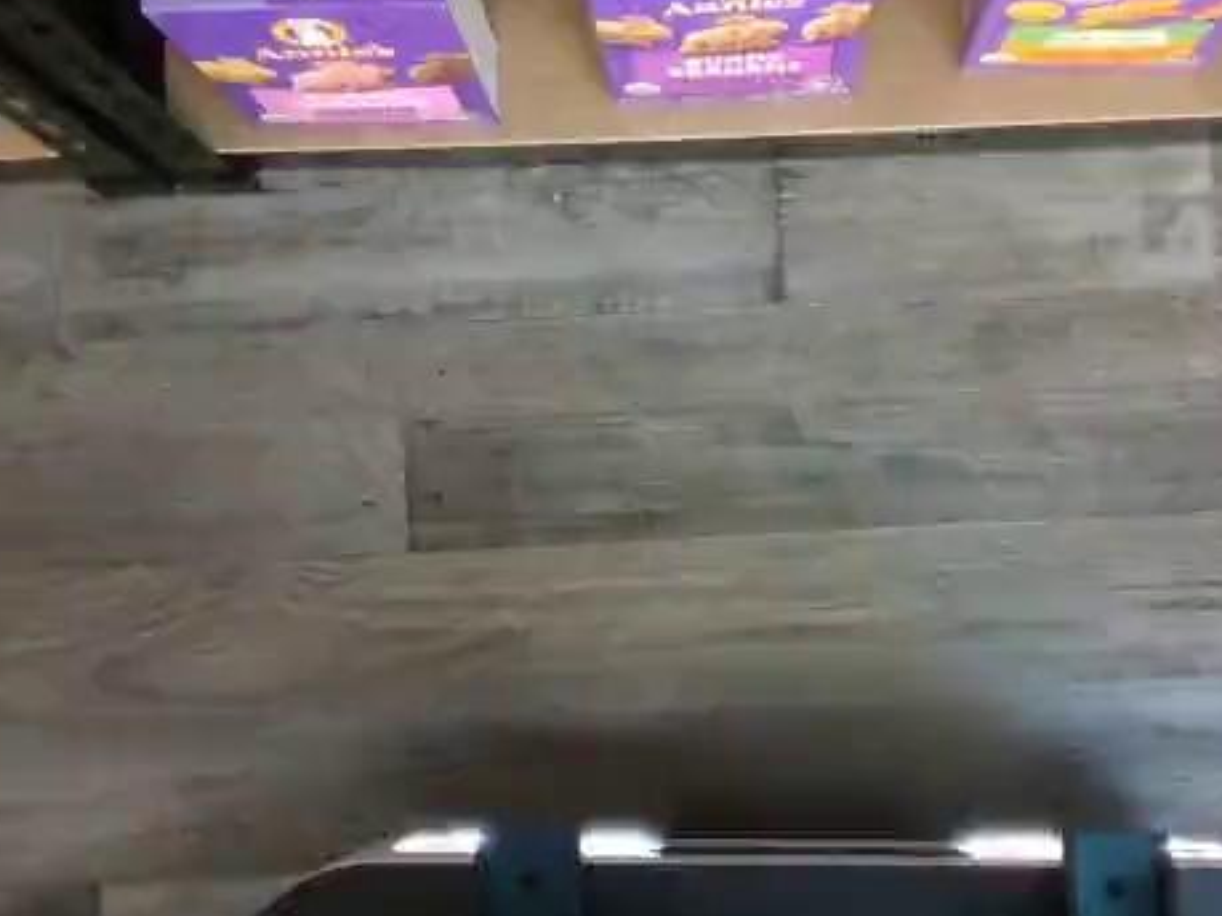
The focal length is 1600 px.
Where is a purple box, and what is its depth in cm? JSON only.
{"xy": [690, 27], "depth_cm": 80.9}
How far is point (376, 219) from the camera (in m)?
1.000
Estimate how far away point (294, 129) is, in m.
0.921
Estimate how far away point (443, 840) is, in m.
0.702
